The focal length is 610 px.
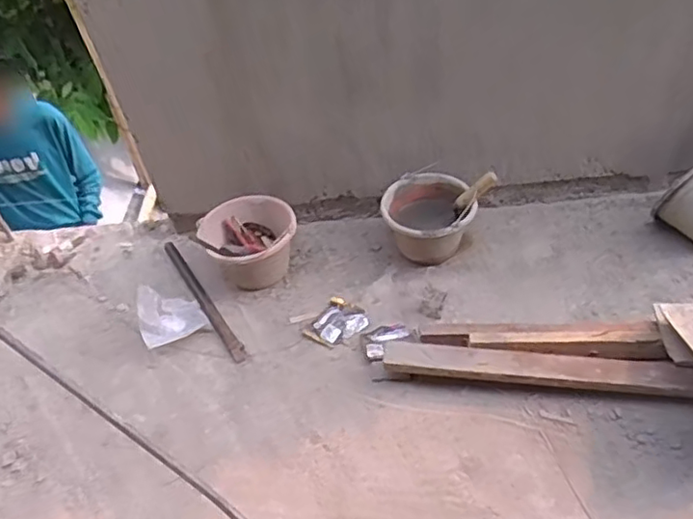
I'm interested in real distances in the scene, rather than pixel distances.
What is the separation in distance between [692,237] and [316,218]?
0.98 metres

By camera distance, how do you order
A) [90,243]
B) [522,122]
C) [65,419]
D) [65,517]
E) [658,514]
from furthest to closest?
[90,243] → [522,122] → [65,419] → [65,517] → [658,514]

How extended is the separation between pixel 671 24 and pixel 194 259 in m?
1.28

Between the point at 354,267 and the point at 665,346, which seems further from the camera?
the point at 354,267

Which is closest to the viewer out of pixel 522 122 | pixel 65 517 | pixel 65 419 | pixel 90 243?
pixel 65 517

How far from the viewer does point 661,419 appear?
3.829 ft

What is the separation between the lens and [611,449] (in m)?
1.16

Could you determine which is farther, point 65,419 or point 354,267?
point 354,267

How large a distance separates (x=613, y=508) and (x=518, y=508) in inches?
6.93

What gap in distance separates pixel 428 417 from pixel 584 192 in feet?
2.59

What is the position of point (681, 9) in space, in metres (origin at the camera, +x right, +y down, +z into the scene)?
(0.732, -0.546, 1.269)

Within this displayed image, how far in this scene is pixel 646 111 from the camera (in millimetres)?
1468

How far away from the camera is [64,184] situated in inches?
84.75

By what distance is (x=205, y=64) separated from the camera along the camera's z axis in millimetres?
1389

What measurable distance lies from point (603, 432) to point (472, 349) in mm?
312

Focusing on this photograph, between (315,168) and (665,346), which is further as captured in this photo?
(315,168)

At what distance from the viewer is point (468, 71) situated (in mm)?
1417

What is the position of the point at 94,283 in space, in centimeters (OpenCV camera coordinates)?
(-63.9, 6.1, 162.9)

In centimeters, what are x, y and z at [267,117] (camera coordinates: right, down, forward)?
(-18.7, -34.2, 149.3)

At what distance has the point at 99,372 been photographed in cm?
144.8

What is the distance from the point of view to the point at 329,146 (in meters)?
1.53

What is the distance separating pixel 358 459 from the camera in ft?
4.08

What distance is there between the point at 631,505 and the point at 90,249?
1456 mm
